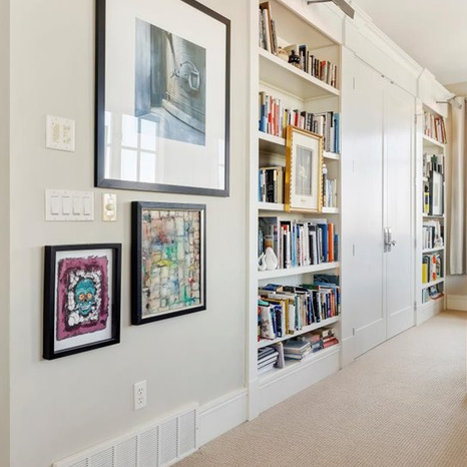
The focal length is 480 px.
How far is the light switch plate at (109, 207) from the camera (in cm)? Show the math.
Endpoints: (109, 192), (109, 222)
True span: about 11.3 cm
Span in the image = 222 - 192 = 30 px
Distance from the camera = focal length * true span / span in the image = 480 * 11.3 / 30 = 180.8 cm
